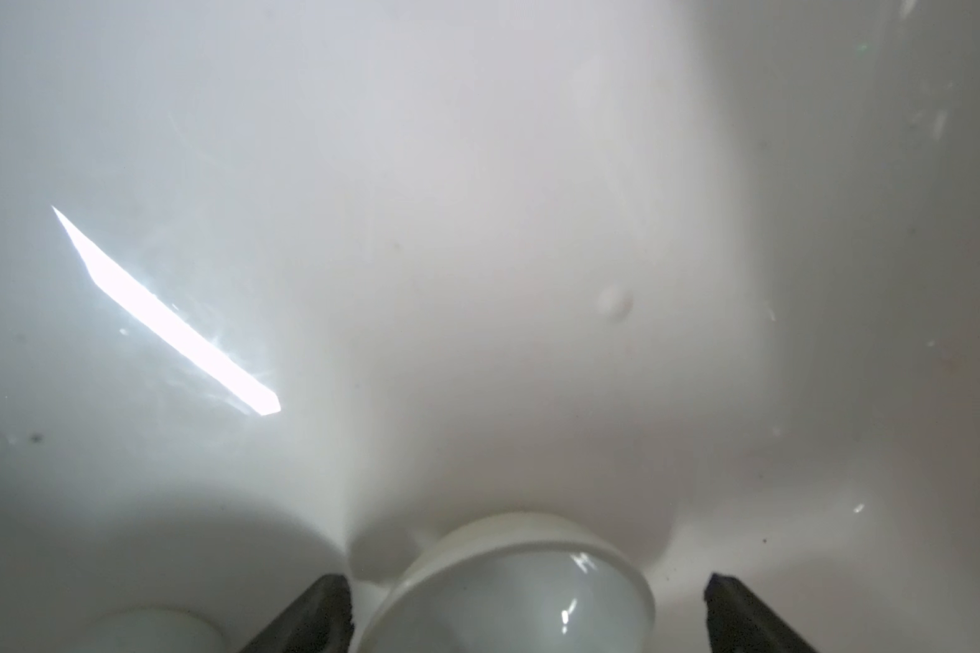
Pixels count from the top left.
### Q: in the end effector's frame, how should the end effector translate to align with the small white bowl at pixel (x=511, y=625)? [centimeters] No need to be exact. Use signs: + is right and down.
(0, 1)

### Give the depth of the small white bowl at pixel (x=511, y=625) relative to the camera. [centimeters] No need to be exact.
10

